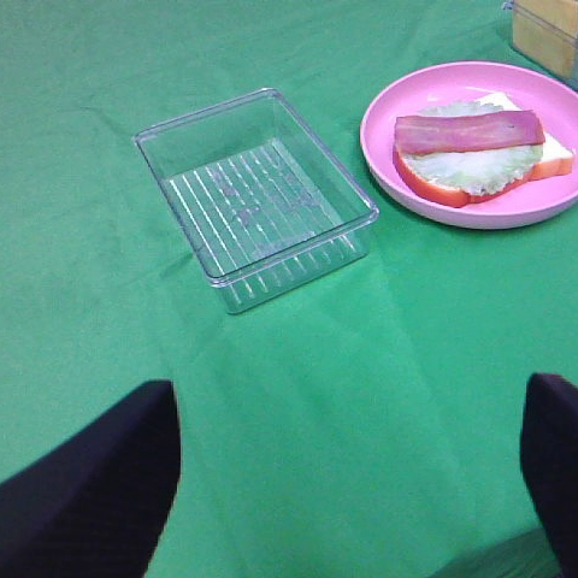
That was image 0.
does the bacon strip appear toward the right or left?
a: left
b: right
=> b
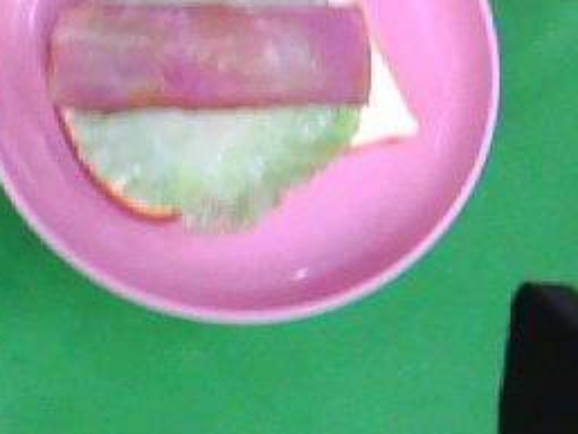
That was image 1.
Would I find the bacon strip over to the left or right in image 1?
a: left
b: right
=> a
